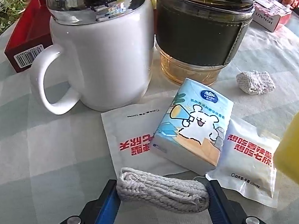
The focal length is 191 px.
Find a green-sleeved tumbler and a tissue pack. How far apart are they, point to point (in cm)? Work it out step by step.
Green-sleeved tumbler: at (201, 29), depth ≈ 12.7 cm
Tissue pack: at (194, 131), depth ≈ 14.2 cm
Difference in the image plane ≈ 7.9 cm
Depth difference = 14.2 - 12.7 = 1.5 cm
Total distance = √(difference in the image plane² + depth difference²) = √(7.9² + 1.5²) = 8.0 cm
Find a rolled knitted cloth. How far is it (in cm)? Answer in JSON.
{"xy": [161, 194], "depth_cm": 10.5}
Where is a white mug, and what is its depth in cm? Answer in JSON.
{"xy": [102, 50], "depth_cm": 11.7}
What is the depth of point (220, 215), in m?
0.088
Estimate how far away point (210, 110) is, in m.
0.157
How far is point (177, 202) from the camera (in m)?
0.106
